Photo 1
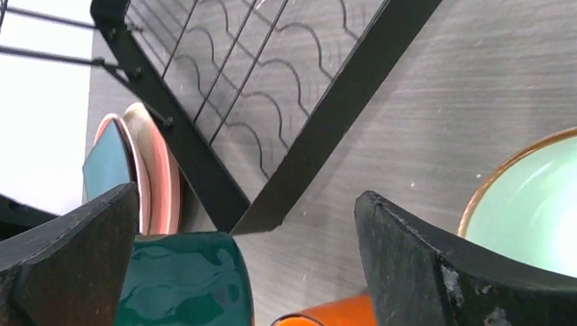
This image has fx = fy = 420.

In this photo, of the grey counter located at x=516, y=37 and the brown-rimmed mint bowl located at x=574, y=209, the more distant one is the grey counter.
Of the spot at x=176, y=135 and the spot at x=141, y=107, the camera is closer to the spot at x=176, y=135.
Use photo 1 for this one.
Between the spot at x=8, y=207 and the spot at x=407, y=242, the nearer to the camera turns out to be the spot at x=407, y=242.
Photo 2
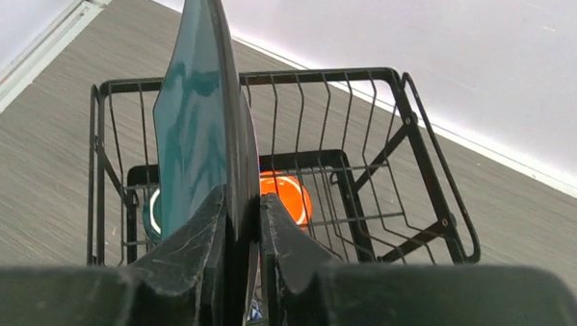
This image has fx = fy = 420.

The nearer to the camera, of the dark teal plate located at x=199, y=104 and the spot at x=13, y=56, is the dark teal plate located at x=199, y=104.
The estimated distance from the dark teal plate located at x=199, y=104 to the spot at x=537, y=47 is 51.4 centimeters.
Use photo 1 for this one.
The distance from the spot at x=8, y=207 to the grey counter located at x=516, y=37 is 32.0 centimeters.
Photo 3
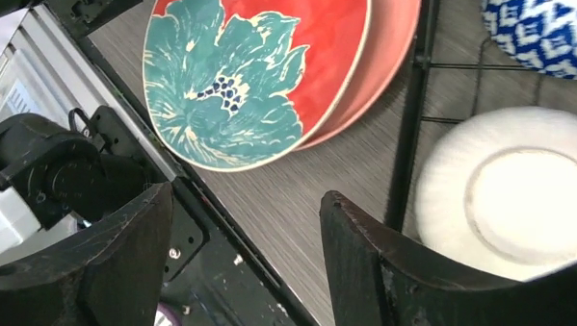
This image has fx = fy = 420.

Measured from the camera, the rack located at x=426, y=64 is 26.1 centimeters away.
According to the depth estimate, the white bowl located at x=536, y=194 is 20.6 centimeters from the camera.
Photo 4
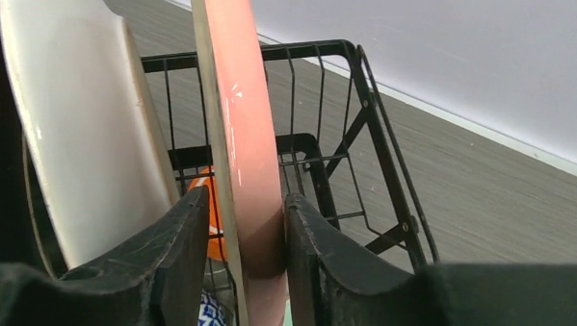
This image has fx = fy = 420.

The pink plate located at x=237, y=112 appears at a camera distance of 12.0 centimeters.
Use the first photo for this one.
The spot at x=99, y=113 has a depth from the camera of 66.8 centimeters.
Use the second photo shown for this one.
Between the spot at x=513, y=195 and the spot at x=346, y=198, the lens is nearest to the spot at x=346, y=198.
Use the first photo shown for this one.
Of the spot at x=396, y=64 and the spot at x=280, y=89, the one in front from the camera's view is the spot at x=396, y=64.
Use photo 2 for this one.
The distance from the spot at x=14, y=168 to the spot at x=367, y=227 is 48.1 centimeters.
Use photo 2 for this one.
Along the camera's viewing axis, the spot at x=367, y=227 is 56.6 centimeters out.
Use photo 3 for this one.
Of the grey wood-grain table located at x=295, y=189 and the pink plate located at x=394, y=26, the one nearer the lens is the pink plate.
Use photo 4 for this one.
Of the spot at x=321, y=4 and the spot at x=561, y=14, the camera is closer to the spot at x=561, y=14.
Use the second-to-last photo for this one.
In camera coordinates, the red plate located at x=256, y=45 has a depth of 32.7 centimeters.
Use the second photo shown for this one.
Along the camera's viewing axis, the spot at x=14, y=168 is 53.2 centimeters out.
